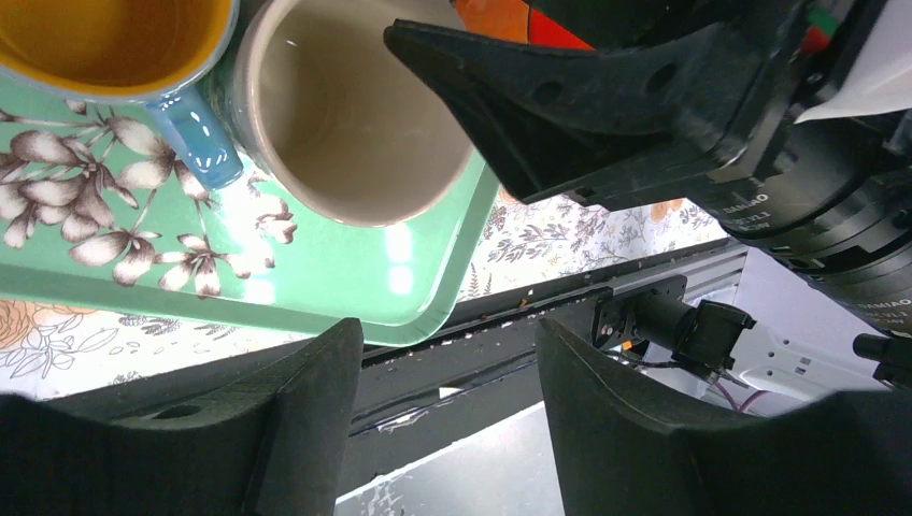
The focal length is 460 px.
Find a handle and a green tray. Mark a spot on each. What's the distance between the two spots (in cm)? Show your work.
Handle: pixel (185, 118), depth ~ 16.1 cm
Green tray: pixel (128, 242), depth ~ 25.0 cm
Gap in the image plane ~ 9.3 cm
Depth gap = 25.0 - 16.1 = 8.9 cm
Total distance = sqrt(gap in the image plane**2 + depth gap**2) = sqrt(9.3**2 + 8.9**2) = 12.9 cm
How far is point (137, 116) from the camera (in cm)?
23.6
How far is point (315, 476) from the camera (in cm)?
9.5
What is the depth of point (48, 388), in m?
0.252
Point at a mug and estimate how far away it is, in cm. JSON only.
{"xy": [99, 51], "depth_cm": 21.3}
